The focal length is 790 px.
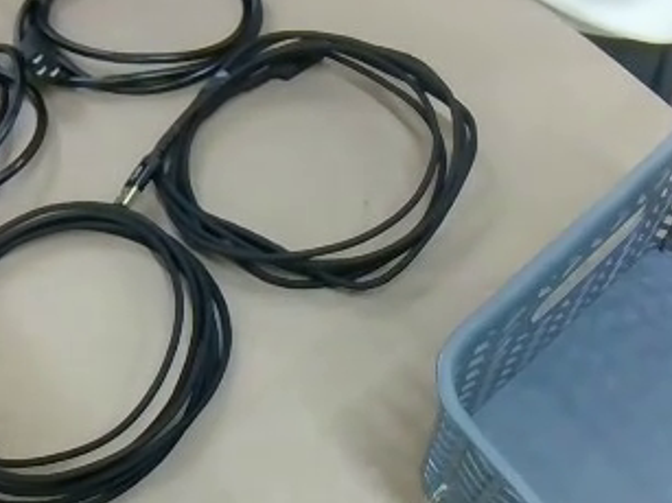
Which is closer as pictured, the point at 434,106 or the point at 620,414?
the point at 620,414

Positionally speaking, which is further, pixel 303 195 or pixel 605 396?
pixel 303 195

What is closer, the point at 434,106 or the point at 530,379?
the point at 530,379

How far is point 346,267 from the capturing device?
40.1 centimetres

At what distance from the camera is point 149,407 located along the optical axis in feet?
1.23

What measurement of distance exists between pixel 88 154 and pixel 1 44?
0.368 ft

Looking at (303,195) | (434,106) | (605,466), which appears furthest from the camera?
(434,106)

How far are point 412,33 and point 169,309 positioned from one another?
0.24 m

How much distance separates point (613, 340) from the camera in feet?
1.31

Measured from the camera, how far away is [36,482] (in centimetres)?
34.1

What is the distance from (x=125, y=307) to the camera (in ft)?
1.31

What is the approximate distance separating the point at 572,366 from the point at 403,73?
19.2 cm

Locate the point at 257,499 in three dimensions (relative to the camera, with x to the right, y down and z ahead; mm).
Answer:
(-35, 116, 356)

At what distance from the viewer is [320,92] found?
1.559 feet

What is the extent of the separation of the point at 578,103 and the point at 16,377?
36.9cm

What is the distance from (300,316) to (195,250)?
0.07 metres

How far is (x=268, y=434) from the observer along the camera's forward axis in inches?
14.61

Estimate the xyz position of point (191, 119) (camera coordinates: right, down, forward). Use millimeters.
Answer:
(-82, -77, 447)

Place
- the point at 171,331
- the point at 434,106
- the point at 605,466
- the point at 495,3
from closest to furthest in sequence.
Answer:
1. the point at 605,466
2. the point at 171,331
3. the point at 434,106
4. the point at 495,3

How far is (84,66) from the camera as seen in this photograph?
48.2cm

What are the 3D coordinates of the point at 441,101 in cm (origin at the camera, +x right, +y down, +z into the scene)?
(6.1, -8.5, 44.7)

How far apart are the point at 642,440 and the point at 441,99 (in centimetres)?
21.4

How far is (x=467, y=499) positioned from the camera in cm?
30.1
